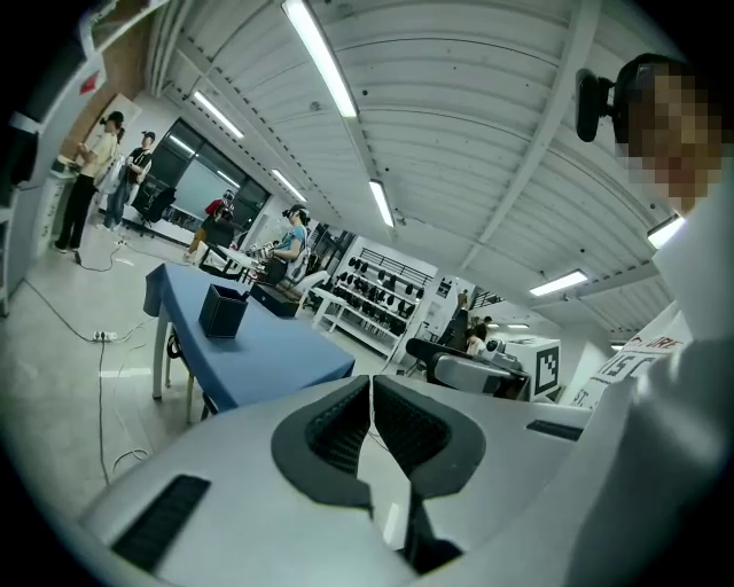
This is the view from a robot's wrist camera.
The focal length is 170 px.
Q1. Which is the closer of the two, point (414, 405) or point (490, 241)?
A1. Point (414, 405).

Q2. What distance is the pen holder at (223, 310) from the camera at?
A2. 0.36 m.

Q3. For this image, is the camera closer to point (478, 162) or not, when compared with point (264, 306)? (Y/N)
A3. N.

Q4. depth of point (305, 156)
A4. 2.75 m.

